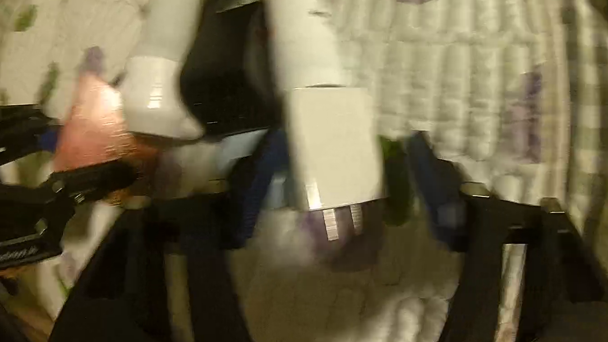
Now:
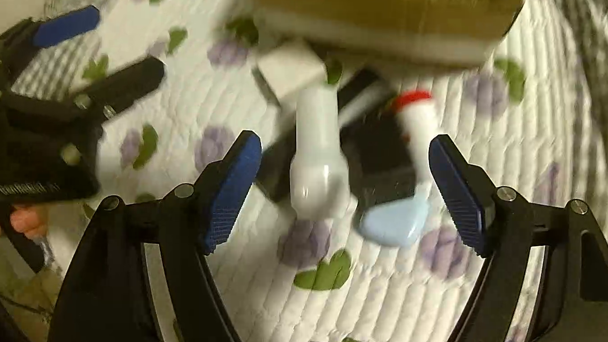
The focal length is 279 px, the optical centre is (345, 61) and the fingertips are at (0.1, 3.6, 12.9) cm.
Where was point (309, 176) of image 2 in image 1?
[136, 73]
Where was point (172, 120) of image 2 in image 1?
[60, 50]
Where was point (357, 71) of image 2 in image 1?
out of view
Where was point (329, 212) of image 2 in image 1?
[160, 131]
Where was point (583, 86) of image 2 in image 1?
out of view
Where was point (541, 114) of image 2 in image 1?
out of view
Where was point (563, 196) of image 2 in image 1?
[556, 130]
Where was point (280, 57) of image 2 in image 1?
out of view
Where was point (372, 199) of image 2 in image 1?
[205, 119]
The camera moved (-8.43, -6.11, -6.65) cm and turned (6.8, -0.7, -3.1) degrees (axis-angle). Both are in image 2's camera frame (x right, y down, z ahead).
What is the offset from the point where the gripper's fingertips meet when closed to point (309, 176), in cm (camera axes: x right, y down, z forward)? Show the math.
In image 1: (136, 73)
Lens distortion: too large to triangulate
Estimated depth ~ 17.4 cm
Right of the camera ~ -2.4 cm
Down from the camera ~ 7.7 cm
From the fingertips = (right, down, depth) - fingertips = (-2.4, 7.7, 17.4) - (0.1, 3.6, 12.9) = (-2.5, 4.1, 4.5) cm
Between the fingers? no
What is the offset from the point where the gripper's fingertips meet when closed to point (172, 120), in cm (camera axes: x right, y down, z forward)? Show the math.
In image 1: (60, 50)
Lens distortion: too large to triangulate
Estimated depth ~ 22.8 cm
Right of the camera ~ -16.8 cm
Down from the camera ~ 5.7 cm
From the fingertips = (right, down, depth) - fingertips = (-16.8, 5.7, 22.8) - (0.1, 3.6, 12.9) = (-16.9, 2.1, 9.9) cm
Between the fingers? no
